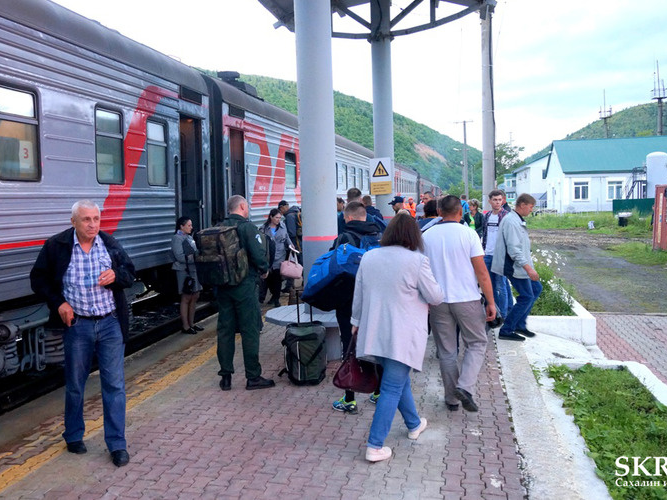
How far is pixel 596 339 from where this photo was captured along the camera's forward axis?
946 centimetres

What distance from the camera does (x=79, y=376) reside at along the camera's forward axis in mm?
4607

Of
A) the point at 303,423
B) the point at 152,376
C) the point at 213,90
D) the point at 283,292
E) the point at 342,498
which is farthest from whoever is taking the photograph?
the point at 283,292

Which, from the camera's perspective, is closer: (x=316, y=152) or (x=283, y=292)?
(x=316, y=152)

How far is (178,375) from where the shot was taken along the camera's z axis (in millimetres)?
6774

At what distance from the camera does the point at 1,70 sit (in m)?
5.57

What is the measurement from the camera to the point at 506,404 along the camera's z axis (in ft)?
18.9

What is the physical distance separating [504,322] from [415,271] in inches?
168

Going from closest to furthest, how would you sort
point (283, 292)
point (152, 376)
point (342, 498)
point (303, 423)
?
point (342, 498) < point (303, 423) < point (152, 376) < point (283, 292)

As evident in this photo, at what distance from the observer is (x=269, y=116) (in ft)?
41.9

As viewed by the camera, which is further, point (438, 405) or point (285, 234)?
point (285, 234)

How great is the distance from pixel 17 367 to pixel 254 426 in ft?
8.00

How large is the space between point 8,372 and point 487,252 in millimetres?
5850

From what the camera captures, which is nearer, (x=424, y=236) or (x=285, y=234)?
(x=424, y=236)

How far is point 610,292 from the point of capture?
45.4 ft

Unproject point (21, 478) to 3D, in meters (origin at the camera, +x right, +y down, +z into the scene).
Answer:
(-2.02, 1.48, 4.30)

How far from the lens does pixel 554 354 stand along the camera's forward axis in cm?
789

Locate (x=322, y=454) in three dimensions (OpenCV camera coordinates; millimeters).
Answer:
(-77, 1420, 4705)

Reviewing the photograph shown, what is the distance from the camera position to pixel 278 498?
401 cm

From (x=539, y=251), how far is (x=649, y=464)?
53.1 feet

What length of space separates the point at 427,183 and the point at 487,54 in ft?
111

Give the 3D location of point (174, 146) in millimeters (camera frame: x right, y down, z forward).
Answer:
(-2133, -1389, 8996)

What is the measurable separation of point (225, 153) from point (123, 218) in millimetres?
3243
